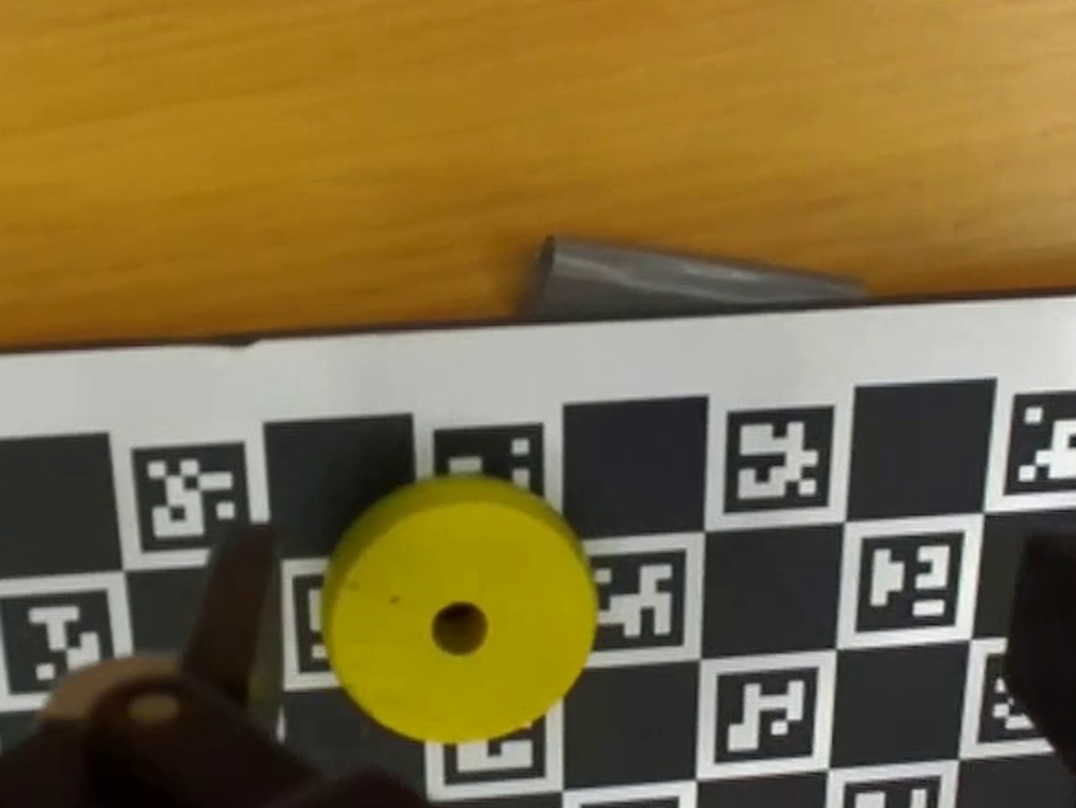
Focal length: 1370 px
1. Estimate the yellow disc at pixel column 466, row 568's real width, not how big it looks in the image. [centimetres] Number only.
3.7
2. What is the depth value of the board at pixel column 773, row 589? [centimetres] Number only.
19.3
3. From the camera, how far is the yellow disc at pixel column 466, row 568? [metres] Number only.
0.178
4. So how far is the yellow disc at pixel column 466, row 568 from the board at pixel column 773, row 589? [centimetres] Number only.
4.7
